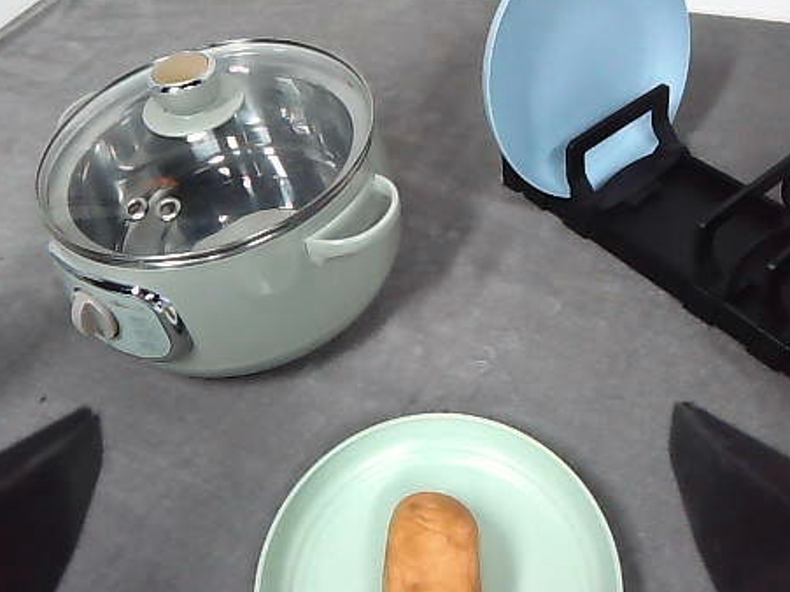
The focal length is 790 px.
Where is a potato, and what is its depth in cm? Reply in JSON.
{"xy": [431, 571], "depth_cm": 40.6}
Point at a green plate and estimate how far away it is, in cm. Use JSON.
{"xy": [319, 561], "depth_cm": 46.6}
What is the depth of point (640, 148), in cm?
64.7
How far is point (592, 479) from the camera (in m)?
0.49
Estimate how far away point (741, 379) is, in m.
0.52
